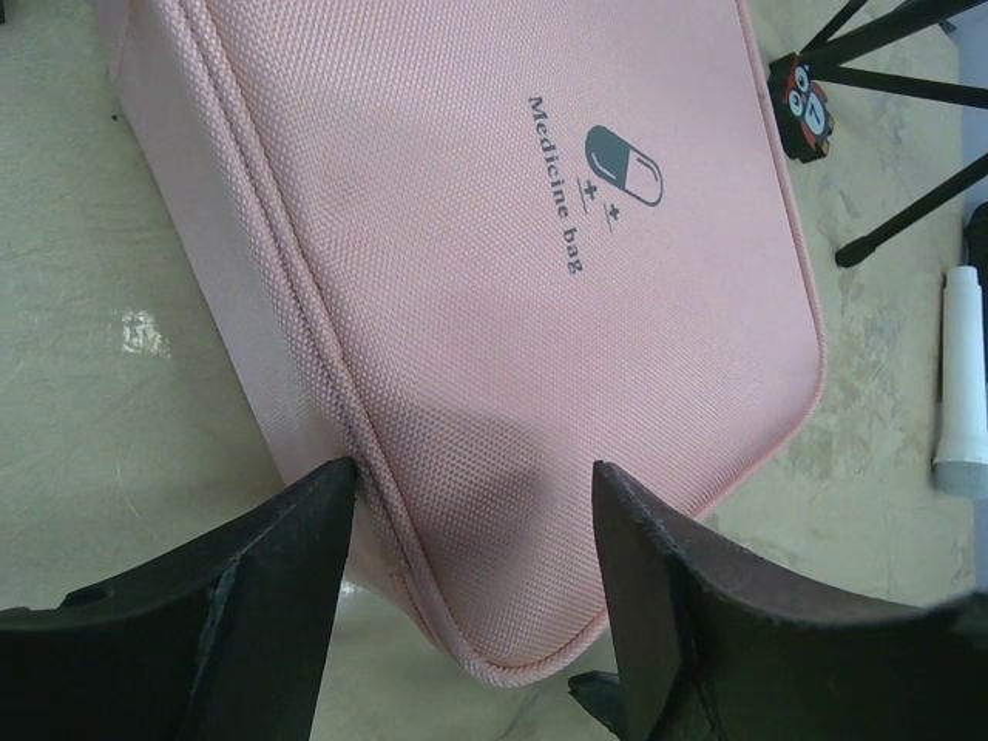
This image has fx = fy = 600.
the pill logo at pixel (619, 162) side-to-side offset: 0.047 m right
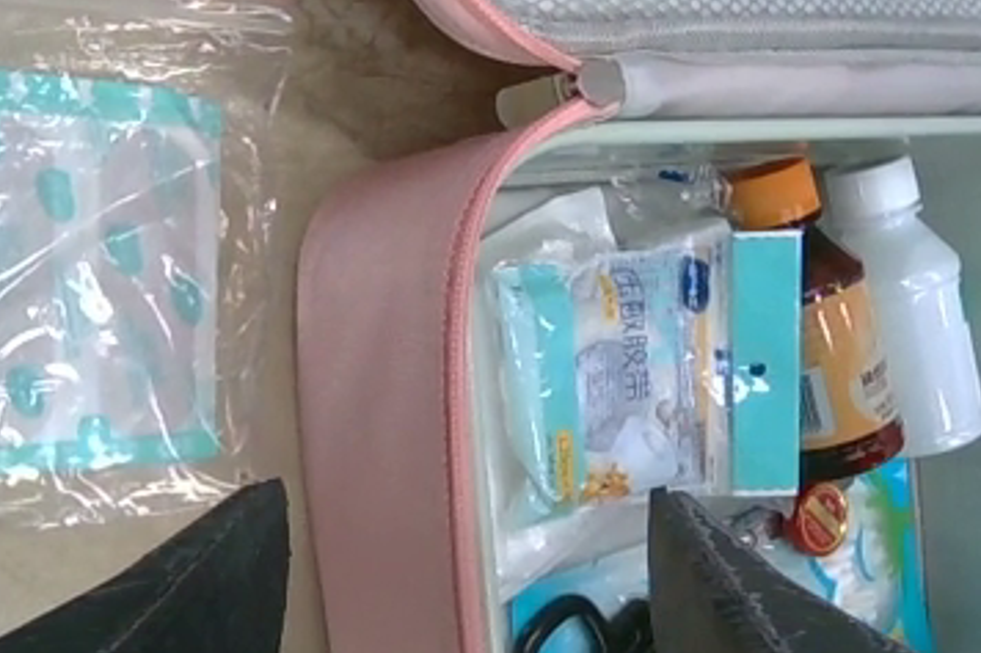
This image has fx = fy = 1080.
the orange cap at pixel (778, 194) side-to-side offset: 0.086 m right
